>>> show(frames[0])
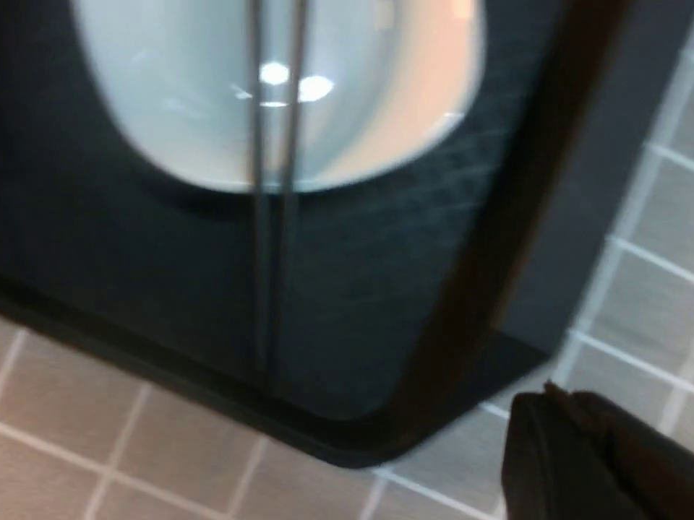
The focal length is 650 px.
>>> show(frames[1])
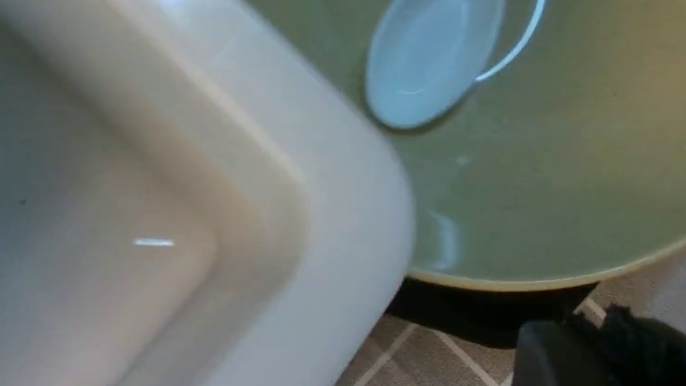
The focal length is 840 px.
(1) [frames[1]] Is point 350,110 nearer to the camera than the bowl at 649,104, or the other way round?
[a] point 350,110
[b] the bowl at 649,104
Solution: [a]
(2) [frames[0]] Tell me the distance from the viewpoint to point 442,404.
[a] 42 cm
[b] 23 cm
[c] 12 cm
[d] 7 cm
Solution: [b]
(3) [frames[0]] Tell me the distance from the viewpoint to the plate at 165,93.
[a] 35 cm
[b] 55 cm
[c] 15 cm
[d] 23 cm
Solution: [d]
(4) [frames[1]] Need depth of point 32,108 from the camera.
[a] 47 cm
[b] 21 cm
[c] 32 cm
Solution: [c]
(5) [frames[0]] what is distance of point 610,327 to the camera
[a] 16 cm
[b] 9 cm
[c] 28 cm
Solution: [c]
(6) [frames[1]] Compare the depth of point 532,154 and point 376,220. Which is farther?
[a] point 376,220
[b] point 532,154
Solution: [b]
